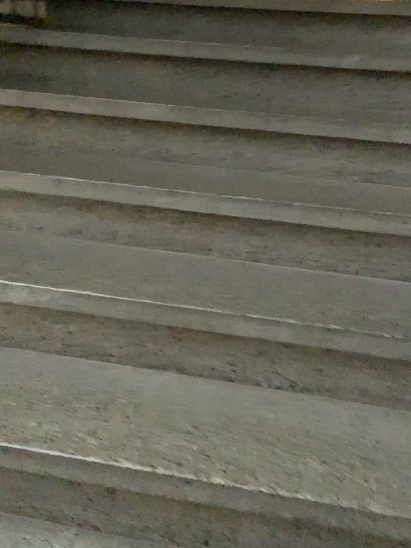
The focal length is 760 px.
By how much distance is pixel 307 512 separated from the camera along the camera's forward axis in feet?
3.91

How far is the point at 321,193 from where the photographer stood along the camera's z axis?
177cm

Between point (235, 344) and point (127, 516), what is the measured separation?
374mm

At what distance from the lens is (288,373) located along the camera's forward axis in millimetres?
1486

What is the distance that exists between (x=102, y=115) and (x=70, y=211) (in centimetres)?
39

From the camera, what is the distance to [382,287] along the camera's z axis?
1528 mm

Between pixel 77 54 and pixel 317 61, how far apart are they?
77 centimetres

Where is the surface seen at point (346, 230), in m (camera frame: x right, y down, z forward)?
(0.31, -0.10, 1.68)

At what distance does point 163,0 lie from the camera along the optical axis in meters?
2.61

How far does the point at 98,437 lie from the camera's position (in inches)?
51.4

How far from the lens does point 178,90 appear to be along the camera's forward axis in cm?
217

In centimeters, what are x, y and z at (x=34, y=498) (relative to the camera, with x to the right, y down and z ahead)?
(-29, 38, 134)

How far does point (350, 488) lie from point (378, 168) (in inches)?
36.4

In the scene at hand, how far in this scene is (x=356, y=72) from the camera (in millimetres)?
2131

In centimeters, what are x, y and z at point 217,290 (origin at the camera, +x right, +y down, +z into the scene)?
(2, 3, 153)

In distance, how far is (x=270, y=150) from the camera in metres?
1.94

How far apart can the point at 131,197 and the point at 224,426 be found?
0.64 meters
